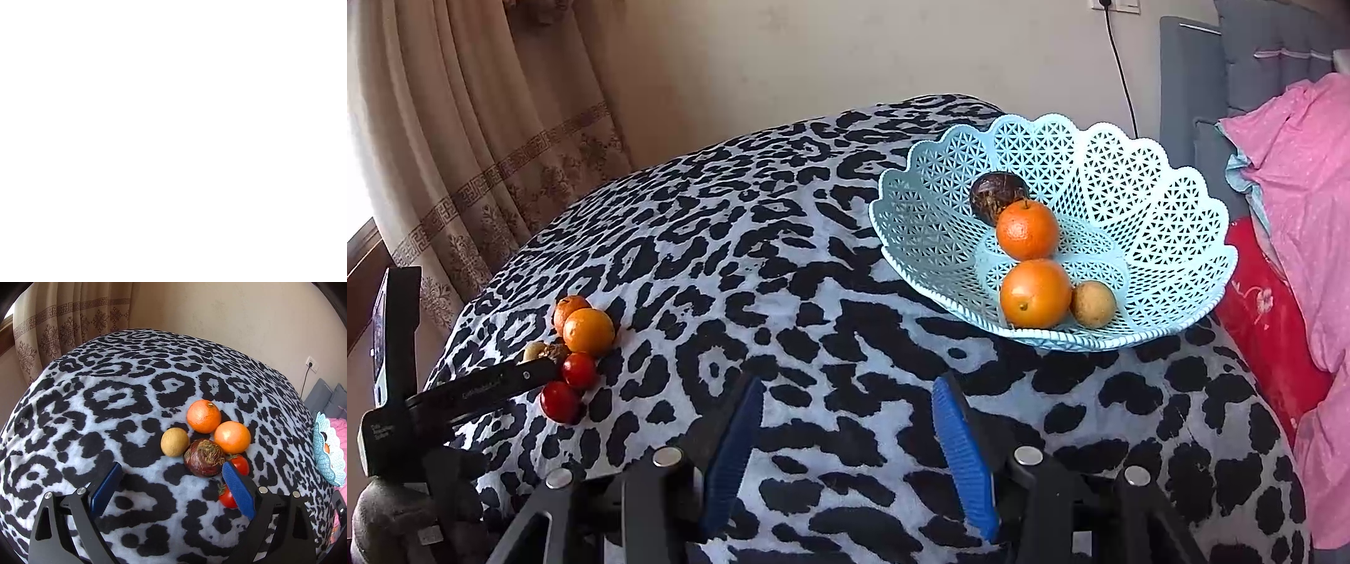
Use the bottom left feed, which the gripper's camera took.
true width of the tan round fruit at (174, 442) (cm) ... 2.6
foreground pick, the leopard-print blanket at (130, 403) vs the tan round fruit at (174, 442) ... tan round fruit
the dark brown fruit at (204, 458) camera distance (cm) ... 11.3
